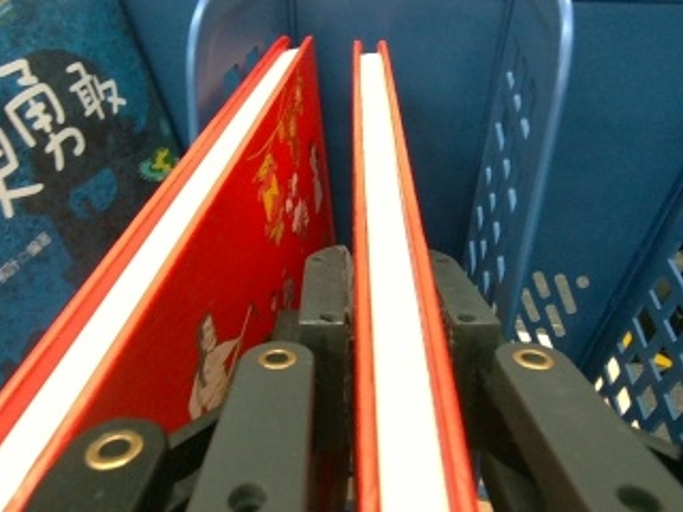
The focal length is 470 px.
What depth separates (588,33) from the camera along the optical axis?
0.162 meters

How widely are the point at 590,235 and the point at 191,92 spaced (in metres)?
0.187

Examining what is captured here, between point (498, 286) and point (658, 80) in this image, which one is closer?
point (498, 286)

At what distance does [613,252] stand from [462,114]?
102 millimetres

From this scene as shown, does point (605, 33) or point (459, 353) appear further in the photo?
point (605, 33)

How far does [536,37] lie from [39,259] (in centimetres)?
16.1

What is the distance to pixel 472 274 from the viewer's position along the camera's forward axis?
0.189 m

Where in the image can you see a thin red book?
(398, 321)

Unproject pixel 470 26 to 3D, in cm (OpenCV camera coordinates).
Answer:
(4.7, -8.3, 16.7)

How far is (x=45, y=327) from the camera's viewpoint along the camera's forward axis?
151mm

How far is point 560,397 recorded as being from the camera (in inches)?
2.35

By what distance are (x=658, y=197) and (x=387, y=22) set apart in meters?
0.135

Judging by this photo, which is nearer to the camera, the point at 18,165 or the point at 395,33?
the point at 18,165

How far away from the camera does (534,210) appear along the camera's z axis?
0.105m

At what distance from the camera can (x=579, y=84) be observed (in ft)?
0.568

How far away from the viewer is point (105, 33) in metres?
0.173

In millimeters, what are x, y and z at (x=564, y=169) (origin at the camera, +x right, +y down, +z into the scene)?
(94, -36, 196)

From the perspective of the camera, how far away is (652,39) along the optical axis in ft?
0.525
